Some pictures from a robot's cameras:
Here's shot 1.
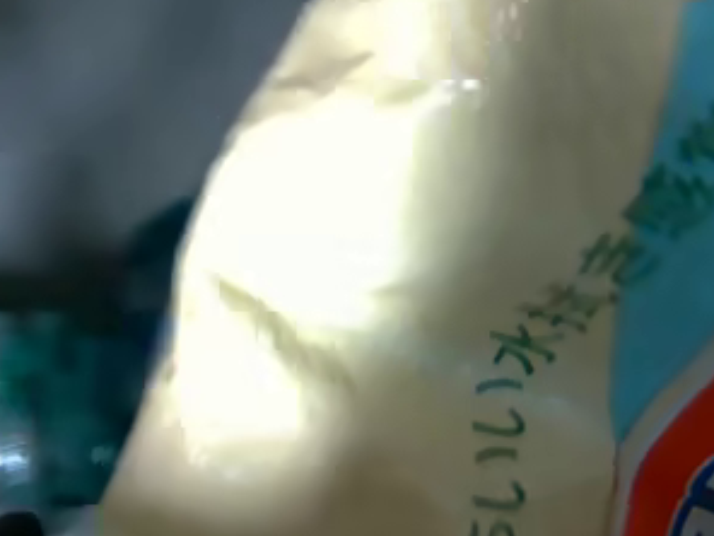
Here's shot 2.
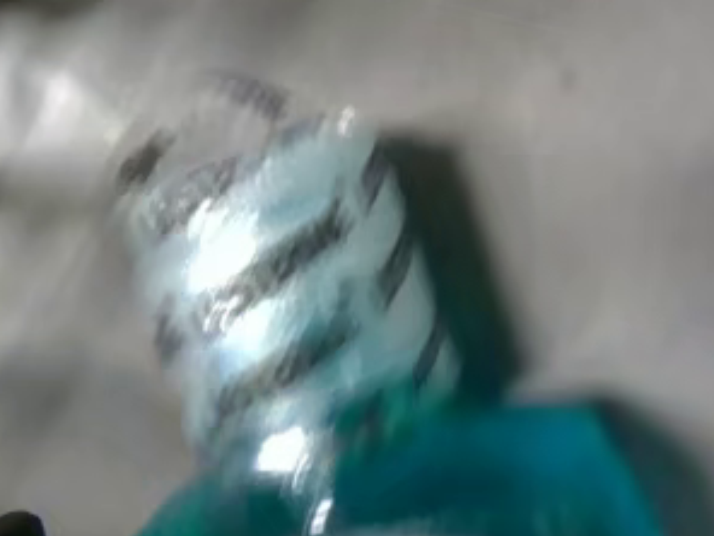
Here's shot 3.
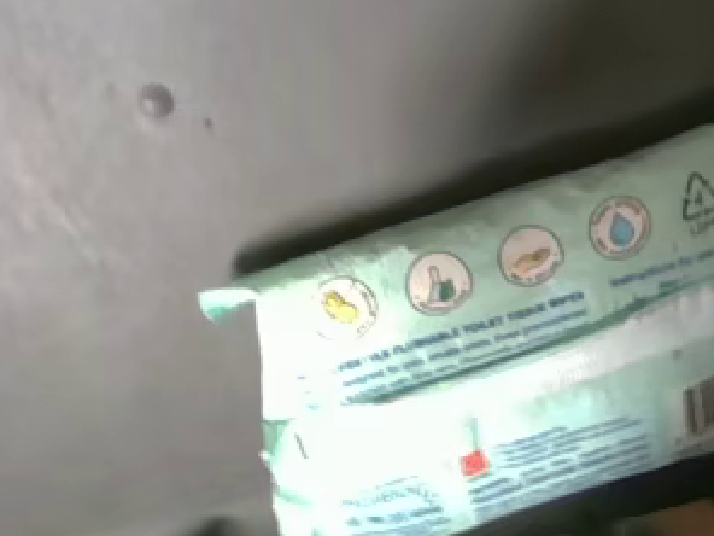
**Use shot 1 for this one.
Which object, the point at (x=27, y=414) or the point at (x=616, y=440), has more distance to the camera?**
The point at (x=27, y=414) is farther.

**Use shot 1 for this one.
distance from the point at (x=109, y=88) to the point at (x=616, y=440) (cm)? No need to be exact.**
Roughly 10 cm.

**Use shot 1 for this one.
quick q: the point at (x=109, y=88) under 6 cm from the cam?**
No.

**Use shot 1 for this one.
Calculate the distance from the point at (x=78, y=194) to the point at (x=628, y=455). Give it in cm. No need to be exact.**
About 10 cm, straight-line.

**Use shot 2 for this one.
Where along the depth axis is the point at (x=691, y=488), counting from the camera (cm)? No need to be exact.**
11 cm from the camera.

